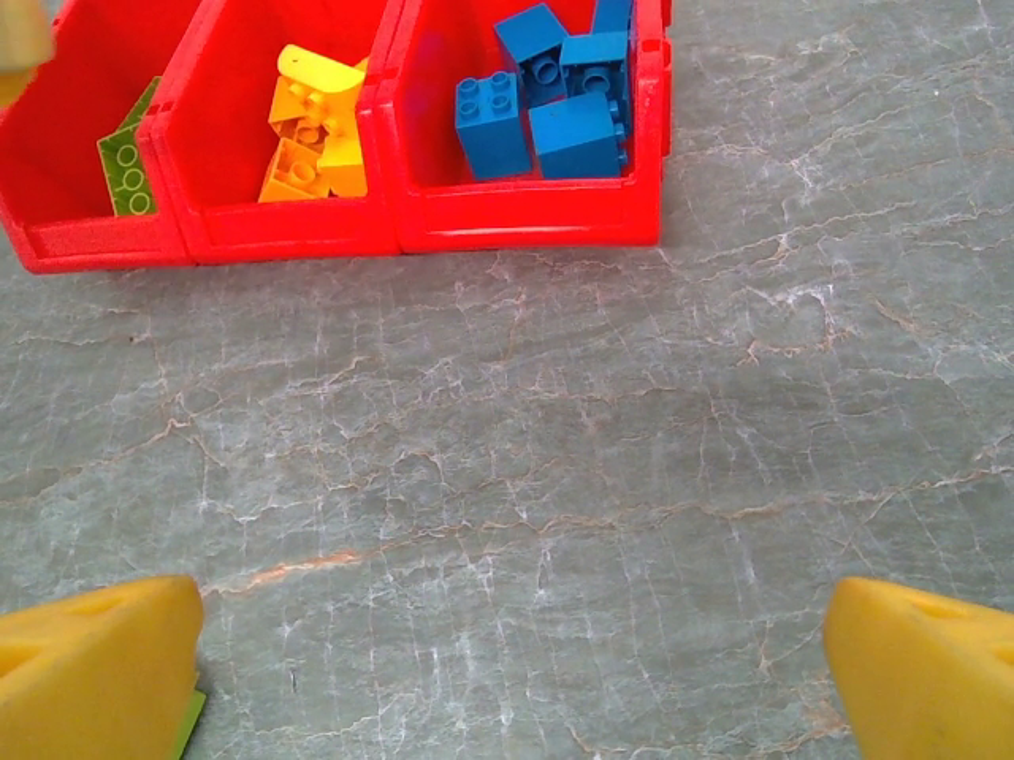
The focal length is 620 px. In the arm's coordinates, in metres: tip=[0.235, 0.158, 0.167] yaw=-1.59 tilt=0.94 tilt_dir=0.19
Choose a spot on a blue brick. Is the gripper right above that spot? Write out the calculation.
Blue brick: at (487, 110)
Where the gripper would land: (628, 651)
Error right in the image ~ -0.045 m
Error up in the image ~ 0.243 m
Image right, in the arm's axes = (cos(yaw), sin(yaw)) = (cos(-1.59), sin(-1.59)) = (-0.019, -1.000)
Image up, in the arm's axes = (-sin(yaw), cos(yaw)) = (1.000, -0.019)
Move = error right * image right + error up * image up = -0.045 * (-0.019, -1.000) + 0.243 * (1.000, -0.019) = (0.244, 0.040) m
Goal = tip + move = (0.235, 0.158) + (0.244, 0.040) = (0.479, 0.198) m
Distance to move = sqrt(0.244**2 + 0.040**2) = 0.247 m
Lined up (within 0.02 m)? 0.247 >= 0.02, so no
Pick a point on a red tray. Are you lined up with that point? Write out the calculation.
Red tray: at (209, 143)
Where the gripper would land: (628, 651)
Error right in the image ~ -0.191 m
Error up in the image ~ 0.242 m
Image right, in the arm's axes = (cos(yaw), sin(yaw)) = (cos(-1.59), sin(-1.59)) = (-0.019, -1.000)
Image up, in the arm's axes = (-sin(yaw), cos(yaw)) = (1.000, -0.019)
Move = error right * image right + error up * image up = -0.191 * (-0.019, -1.000) + 0.242 * (1.000, -0.019) = (0.246, 0.186) m
Goal = tip + move = (0.235, 0.158) + (0.246, 0.186) = (0.481, 0.344) m
Distance to move = sqrt(0.246**2 + 0.186**2) = 0.308 m
Lined up (within 0.02 m)? 0.308 >= 0.02, so no
